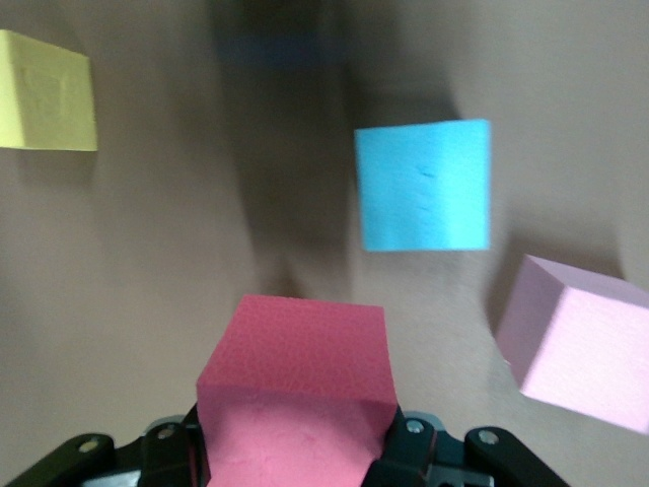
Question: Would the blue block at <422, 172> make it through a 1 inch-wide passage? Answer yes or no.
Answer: No.

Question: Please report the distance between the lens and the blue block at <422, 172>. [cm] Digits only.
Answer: 18.5

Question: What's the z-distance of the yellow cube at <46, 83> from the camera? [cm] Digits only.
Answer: 23.7

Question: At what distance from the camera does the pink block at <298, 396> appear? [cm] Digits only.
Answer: 11.7

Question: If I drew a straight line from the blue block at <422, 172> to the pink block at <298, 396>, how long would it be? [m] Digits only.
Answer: 0.117

